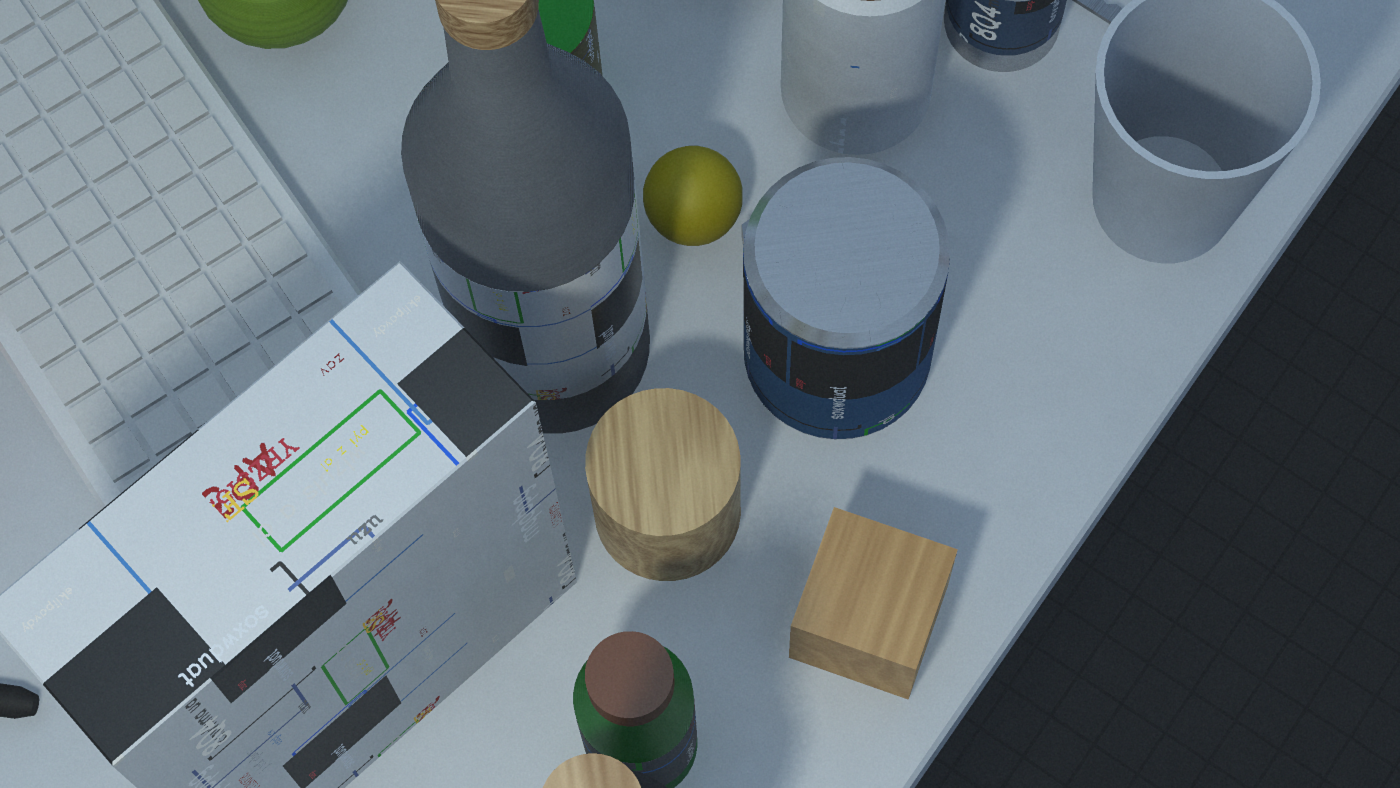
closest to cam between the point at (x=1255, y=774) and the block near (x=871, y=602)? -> the block near (x=871, y=602)
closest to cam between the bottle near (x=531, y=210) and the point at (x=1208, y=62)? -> the bottle near (x=531, y=210)
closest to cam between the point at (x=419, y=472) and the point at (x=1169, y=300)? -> the point at (x=419, y=472)
